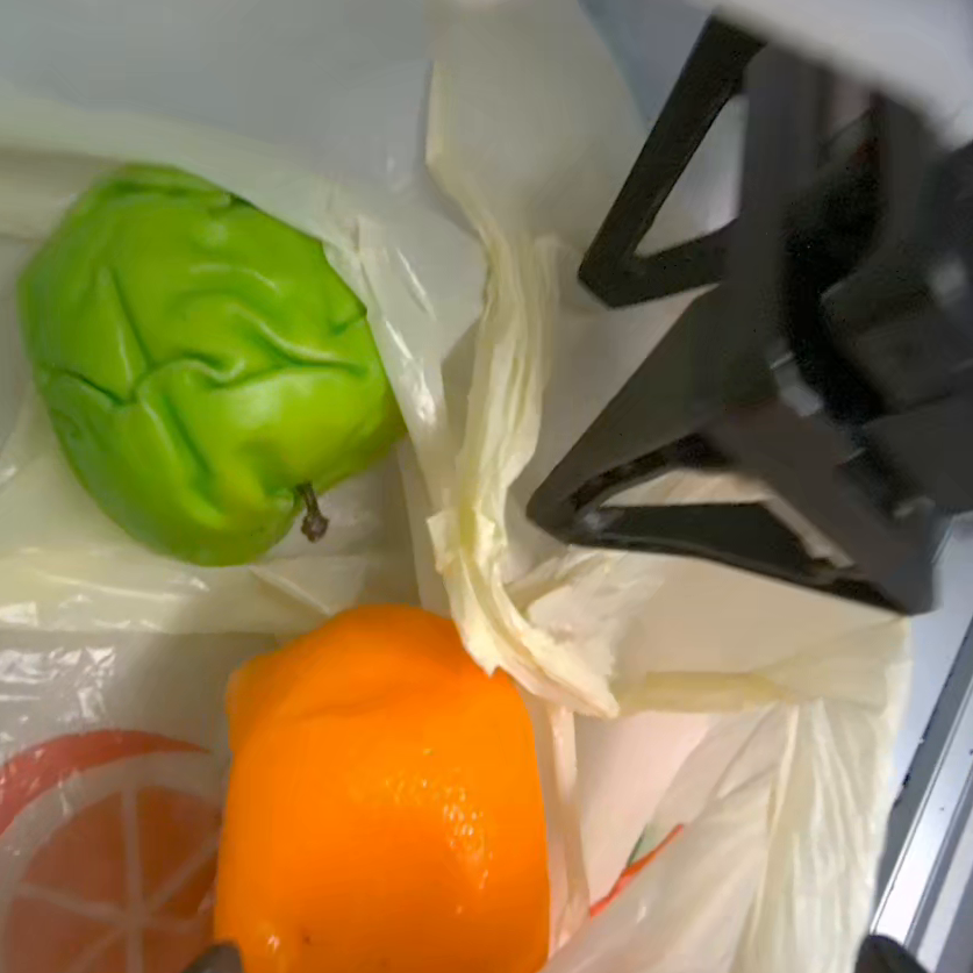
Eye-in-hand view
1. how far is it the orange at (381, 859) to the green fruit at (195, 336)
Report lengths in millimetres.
90 mm
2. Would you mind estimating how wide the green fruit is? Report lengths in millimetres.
60 mm
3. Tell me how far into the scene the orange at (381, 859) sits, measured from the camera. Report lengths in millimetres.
121 mm
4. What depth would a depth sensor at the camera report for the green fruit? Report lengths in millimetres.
139 mm
